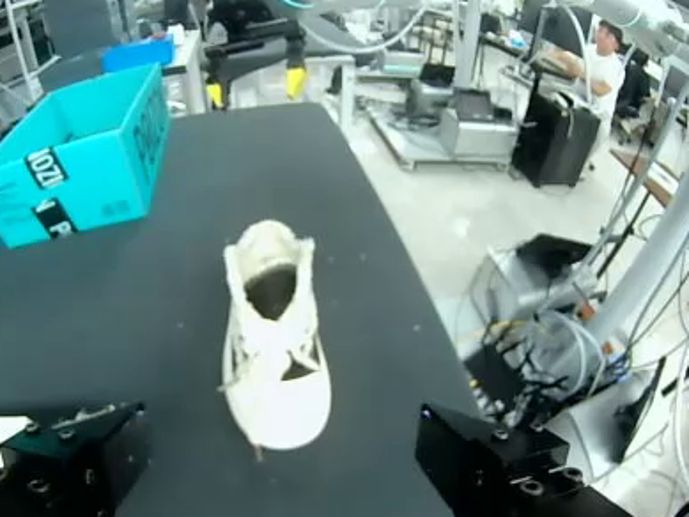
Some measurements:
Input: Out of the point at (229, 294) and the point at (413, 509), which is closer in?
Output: point at (413, 509)
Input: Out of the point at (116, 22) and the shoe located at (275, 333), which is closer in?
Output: shoe located at (275, 333)
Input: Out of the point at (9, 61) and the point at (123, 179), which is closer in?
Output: point at (123, 179)
